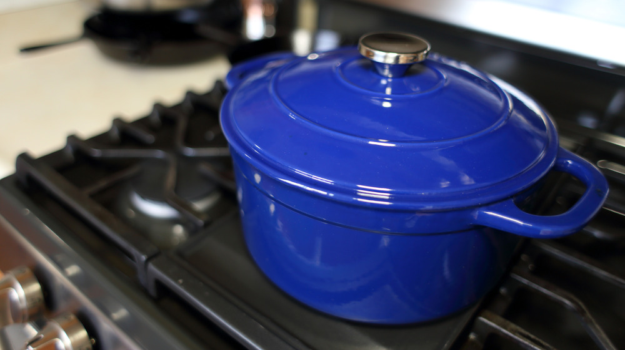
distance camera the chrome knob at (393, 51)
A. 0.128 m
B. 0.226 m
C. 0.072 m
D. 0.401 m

D. 0.401 m

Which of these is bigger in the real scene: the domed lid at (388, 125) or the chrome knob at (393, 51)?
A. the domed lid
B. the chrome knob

A. the domed lid

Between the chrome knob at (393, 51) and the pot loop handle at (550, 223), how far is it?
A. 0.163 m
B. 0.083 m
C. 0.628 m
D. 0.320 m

A. 0.163 m

